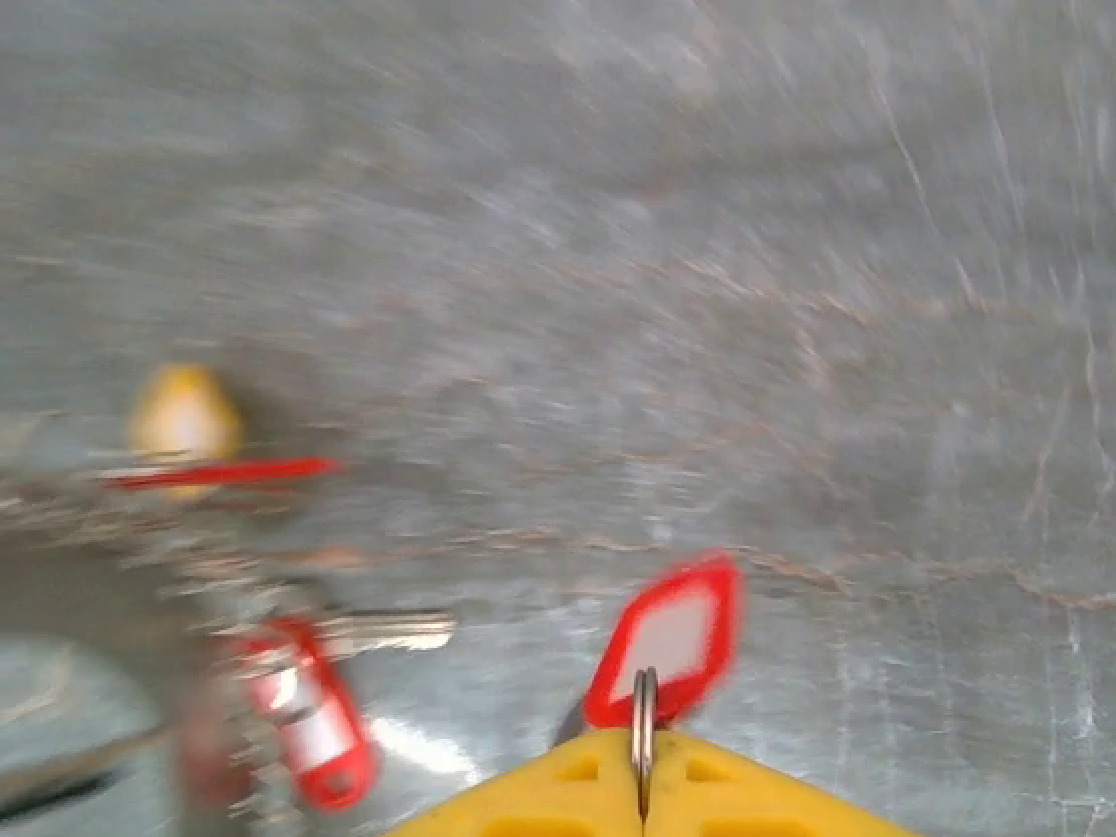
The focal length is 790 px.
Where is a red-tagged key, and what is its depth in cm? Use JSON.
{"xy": [328, 751], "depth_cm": 18.7}
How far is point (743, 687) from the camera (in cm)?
16.4
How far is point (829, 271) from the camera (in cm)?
16.2
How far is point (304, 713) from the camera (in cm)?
18.8
